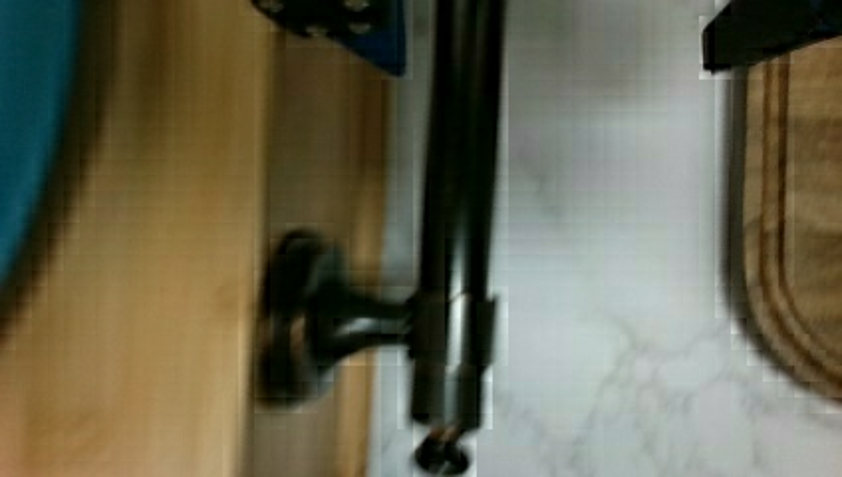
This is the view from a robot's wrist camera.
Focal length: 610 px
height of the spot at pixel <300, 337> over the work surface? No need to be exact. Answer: Around 104mm
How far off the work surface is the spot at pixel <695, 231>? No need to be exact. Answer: Around 0mm
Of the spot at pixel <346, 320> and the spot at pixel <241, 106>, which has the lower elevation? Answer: The spot at pixel <346, 320>
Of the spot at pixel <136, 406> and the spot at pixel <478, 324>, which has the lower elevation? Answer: The spot at pixel <478, 324>
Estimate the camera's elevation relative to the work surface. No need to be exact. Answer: Around 258mm
